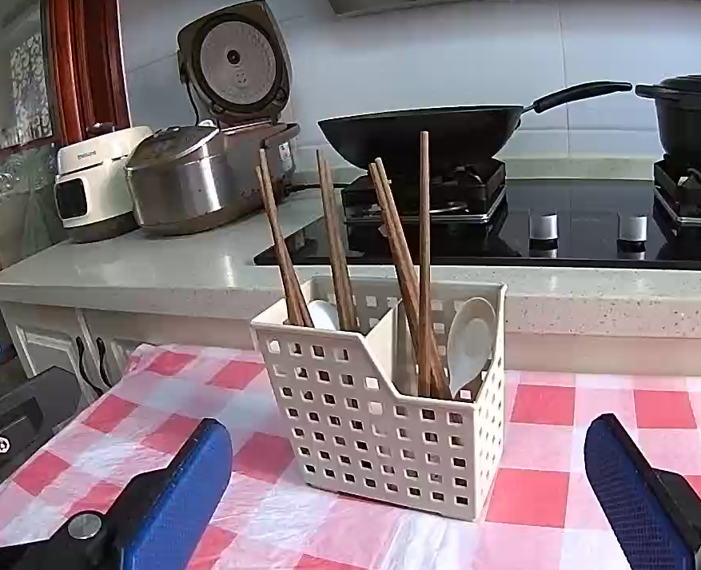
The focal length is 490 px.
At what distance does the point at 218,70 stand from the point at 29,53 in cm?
69.8

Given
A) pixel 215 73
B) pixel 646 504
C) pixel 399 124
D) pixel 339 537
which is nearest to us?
pixel 646 504

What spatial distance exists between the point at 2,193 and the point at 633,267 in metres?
1.631

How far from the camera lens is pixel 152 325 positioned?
0.673 m

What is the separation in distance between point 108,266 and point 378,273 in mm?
506

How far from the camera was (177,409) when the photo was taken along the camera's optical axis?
1.657 ft

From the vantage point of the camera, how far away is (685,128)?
50.9 cm

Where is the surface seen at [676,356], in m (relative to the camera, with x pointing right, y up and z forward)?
(0.306, -0.067, 0.390)

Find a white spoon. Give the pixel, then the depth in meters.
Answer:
[471,339], 0.328 meters

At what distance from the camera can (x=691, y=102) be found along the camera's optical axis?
0.479m

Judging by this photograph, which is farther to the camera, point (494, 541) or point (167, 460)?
point (167, 460)

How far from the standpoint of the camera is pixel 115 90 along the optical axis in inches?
49.05

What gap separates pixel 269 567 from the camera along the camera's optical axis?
29.8cm

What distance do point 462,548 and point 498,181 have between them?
558mm

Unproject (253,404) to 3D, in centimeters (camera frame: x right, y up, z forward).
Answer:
(-10.2, -12.2, 49.7)

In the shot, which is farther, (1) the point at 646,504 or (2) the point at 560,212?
(2) the point at 560,212

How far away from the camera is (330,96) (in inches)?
41.46

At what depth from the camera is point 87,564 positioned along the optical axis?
0.225ft
